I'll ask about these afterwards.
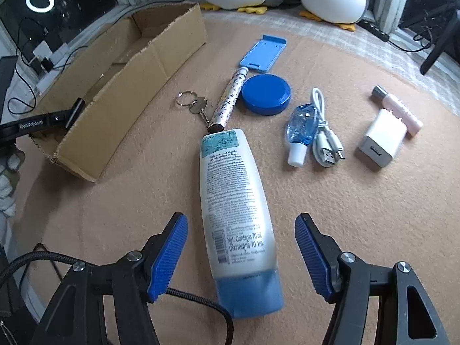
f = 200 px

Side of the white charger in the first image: right.
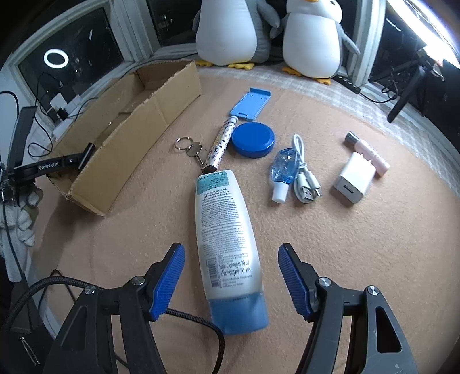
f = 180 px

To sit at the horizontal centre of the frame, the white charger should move left.
